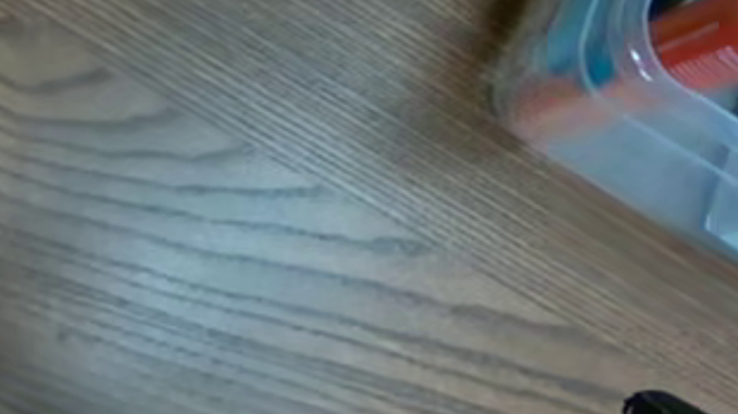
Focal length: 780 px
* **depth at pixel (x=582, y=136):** 29.1 centimetres
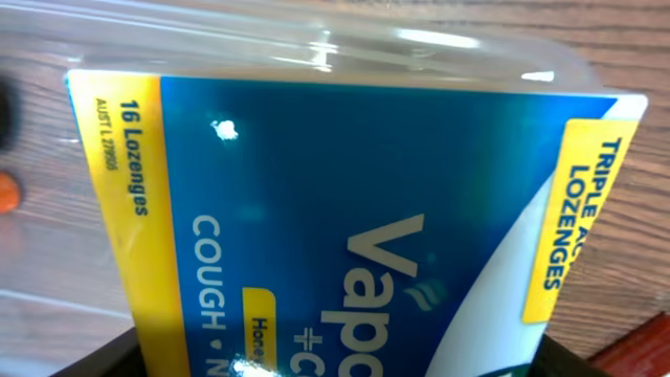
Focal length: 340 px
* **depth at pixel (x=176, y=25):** 18.3 centimetres
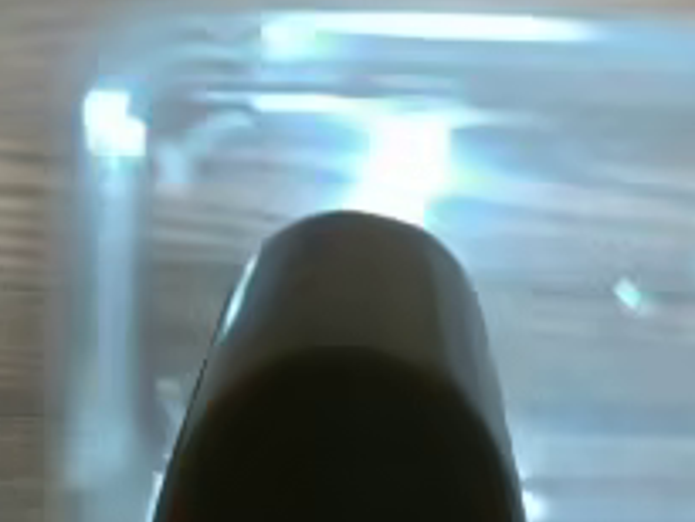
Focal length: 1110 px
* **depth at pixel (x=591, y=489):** 34.4 centimetres
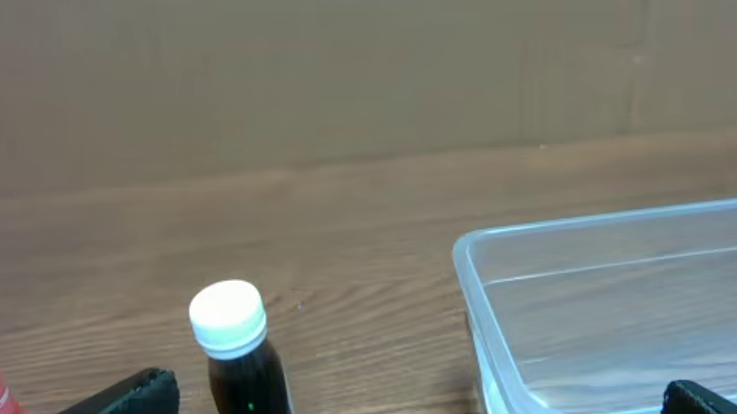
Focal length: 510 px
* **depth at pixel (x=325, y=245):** 46.4 centimetres
